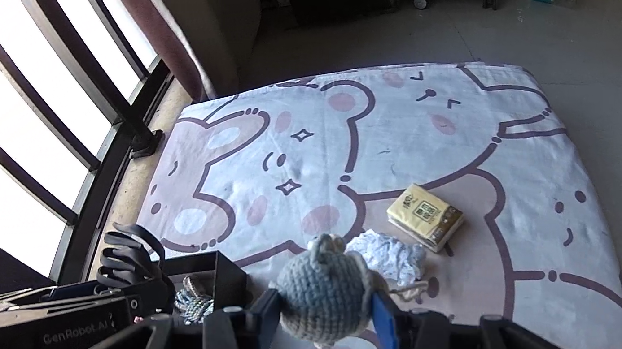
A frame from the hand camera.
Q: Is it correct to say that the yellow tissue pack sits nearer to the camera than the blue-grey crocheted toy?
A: No
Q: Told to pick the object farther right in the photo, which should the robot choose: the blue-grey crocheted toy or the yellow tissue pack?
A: The yellow tissue pack
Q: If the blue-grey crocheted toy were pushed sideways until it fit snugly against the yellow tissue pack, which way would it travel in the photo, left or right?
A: Right
